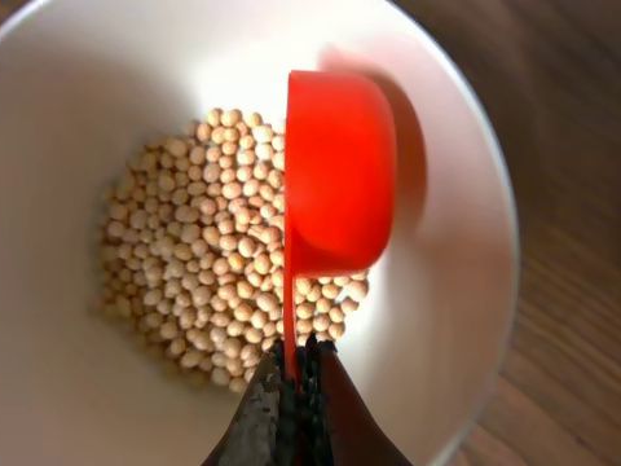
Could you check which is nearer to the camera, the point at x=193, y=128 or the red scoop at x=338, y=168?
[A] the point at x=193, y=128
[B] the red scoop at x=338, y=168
B
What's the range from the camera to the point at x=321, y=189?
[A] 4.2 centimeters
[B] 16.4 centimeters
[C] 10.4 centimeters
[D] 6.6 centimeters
C
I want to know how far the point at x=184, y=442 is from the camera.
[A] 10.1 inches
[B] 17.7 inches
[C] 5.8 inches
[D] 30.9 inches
C
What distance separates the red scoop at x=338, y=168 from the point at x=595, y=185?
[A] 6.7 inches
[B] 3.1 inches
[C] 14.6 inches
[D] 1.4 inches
A
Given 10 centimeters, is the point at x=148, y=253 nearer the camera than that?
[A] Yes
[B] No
B
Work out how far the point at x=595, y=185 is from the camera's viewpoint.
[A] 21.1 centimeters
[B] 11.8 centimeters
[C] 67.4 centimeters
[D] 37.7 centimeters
A
